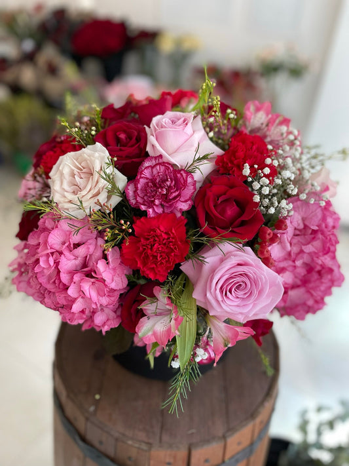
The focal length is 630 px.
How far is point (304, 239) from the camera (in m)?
0.660
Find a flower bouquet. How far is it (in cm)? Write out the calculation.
Pixel: (178, 226)
Opposite edges: (21, 223), (335, 229)
Span in the image = √((335 - 21)² + (229 - 223)²) = 314 px
Physical span ≈ 31.5 cm
Depth = focal length · physical span / span in the image = 630 · 31.5 / 314 = 63.2 cm
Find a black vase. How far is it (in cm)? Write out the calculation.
Pixel: (144, 366)
Opposite edges: (112, 356), (208, 370)
Span in the image = √((208 - 112)² + (370 - 356)²) = 97 px
Physical span ≈ 11.5 cm
Depth = focal length · physical span / span in the image = 630 · 11.5 / 97 = 74.7 cm
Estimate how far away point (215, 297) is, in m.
0.598
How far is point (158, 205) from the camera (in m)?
0.612
